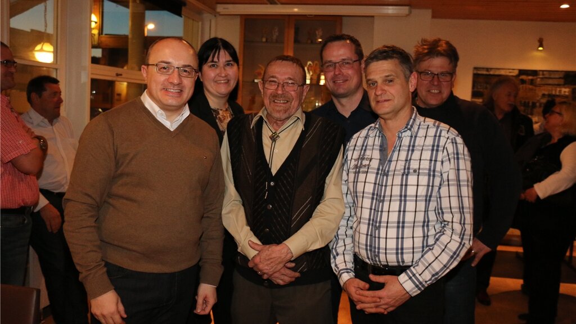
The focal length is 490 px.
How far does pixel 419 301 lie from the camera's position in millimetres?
1862

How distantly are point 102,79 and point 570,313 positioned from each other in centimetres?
453

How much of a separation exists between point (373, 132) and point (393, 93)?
200 mm

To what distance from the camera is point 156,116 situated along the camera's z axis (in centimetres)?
195

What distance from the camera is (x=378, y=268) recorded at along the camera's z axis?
1894mm

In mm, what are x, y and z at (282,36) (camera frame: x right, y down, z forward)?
(-75, -1589, 6145)

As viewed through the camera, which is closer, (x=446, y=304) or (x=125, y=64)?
(x=446, y=304)

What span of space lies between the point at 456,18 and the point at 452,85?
15.5 ft

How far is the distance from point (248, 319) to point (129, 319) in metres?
0.53

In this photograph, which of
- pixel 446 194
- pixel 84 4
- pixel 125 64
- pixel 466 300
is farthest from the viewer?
pixel 125 64

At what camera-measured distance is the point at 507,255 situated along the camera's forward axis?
583cm

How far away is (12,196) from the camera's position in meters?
2.70

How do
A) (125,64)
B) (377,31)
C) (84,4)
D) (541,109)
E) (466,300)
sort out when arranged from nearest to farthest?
(466,300), (84,4), (125,64), (377,31), (541,109)

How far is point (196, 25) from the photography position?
20.1 feet

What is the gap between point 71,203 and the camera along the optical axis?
1.79m

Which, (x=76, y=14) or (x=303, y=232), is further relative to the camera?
(x=76, y=14)

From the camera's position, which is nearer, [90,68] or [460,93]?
[90,68]

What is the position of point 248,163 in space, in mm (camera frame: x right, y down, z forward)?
(-176, 6, 2188)

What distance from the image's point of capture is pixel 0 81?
243cm

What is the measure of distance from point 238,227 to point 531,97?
5996mm

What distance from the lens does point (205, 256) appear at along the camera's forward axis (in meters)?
2.15

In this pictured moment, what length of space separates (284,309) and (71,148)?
94.6 inches

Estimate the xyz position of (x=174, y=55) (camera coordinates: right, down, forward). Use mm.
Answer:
(-455, -426, 1952)
